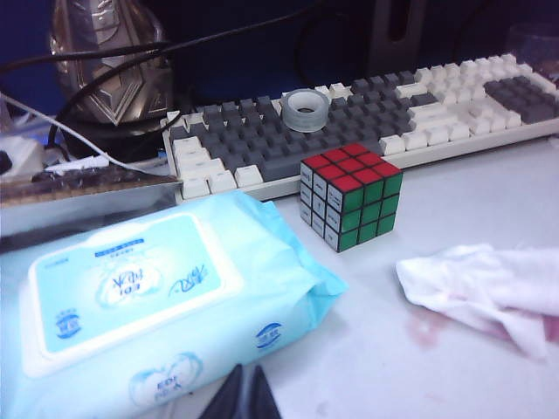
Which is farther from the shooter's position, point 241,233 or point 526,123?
point 526,123

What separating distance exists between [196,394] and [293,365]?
57 millimetres

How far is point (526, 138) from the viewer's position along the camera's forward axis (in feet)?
1.34

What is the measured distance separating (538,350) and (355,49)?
44.2 cm

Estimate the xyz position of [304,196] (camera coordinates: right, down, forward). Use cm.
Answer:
(1.4, -1.1, 32.8)

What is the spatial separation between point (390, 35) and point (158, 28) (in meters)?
0.27

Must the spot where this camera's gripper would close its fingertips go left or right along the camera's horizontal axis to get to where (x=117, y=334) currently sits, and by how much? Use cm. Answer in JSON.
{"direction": "left", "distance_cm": 7.2}

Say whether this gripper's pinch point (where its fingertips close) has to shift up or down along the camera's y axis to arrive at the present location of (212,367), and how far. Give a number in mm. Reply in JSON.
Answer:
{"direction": "down", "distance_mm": 41}

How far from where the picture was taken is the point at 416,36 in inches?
19.28

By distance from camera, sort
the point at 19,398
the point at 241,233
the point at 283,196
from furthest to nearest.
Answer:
the point at 283,196, the point at 241,233, the point at 19,398

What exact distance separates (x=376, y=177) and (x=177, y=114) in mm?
234

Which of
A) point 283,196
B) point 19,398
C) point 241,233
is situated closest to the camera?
point 19,398

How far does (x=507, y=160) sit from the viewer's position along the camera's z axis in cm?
40.1

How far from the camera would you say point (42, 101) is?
510mm

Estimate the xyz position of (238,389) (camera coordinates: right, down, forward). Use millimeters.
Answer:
(-10, 37, 81)

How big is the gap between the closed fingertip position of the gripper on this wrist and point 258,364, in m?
0.15

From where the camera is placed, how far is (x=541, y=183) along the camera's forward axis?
36.7cm

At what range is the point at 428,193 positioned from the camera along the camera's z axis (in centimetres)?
36.5

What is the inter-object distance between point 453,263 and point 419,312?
0.132 ft

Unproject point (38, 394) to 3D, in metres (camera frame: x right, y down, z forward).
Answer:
(-0.108, 0.080, 0.173)

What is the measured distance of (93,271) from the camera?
0.22 meters

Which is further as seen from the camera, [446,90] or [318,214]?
[446,90]

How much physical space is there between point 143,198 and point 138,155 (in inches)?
5.47

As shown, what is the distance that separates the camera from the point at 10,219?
0.819ft

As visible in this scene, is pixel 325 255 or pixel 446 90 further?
pixel 446 90

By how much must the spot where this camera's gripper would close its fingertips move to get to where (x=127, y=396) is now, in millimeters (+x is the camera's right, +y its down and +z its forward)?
(-62, 46, 85)

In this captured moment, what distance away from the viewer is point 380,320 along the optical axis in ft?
0.85
